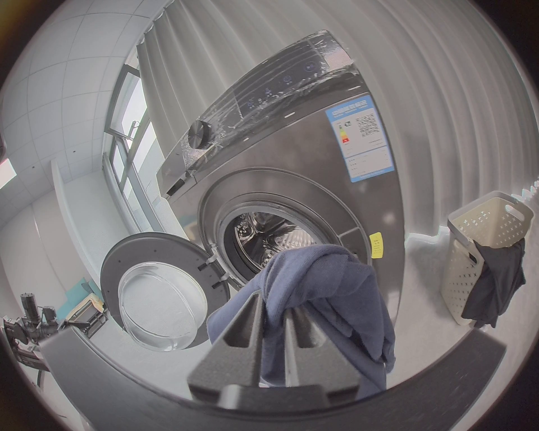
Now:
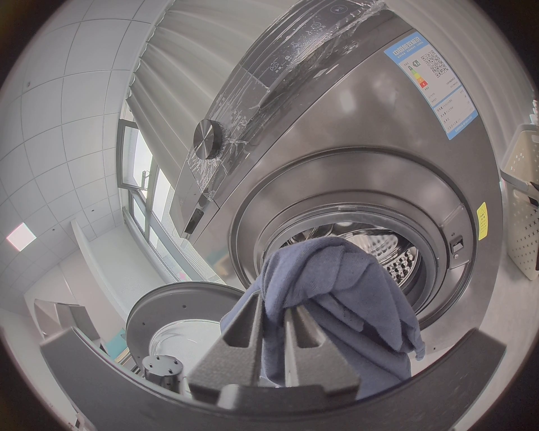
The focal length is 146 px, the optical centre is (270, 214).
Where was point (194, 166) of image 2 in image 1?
[185, 147]
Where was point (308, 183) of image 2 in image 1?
[257, 184]
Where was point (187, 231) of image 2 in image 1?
[168, 193]
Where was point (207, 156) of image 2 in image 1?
[196, 147]
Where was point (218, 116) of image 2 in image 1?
[209, 120]
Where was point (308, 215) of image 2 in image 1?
[253, 204]
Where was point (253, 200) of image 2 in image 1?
[221, 184]
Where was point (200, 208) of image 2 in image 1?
[183, 179]
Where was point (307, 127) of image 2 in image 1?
[262, 149]
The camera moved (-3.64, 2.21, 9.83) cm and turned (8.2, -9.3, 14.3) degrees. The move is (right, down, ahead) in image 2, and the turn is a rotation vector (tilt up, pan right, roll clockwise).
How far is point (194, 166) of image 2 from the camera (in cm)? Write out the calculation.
In image 1: (185, 147)
Lens distortion: too large to triangulate
Estimated depth ≈ 23.4 cm
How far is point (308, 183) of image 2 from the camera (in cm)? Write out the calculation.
In image 1: (257, 184)
Lens distortion: small
With the camera's turn undone = (257, 184) rotated by (-8.2, 9.3, -14.3) degrees = (276, 206)
Parallax in x = 276 - 308 = -32 px
Pixels from centre = 276 - 270 = 6 px
Depth = (focal length * move right - pixels from centre * move ahead) / parallax = (146 * (-3.64) - 6 * 9.83) / (-32) = (-531.44 - 58.98) / (-32) = -590.42 / (-32) = 18.5 cm
